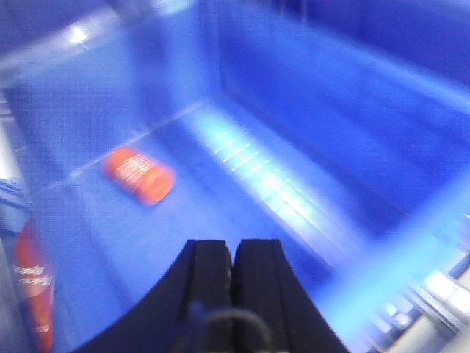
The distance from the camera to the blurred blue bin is 42.5 centimetres.
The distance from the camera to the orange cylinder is 46.9 centimetres.
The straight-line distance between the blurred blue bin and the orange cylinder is 25.1 centimetres.
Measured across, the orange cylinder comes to 5.1 centimetres.
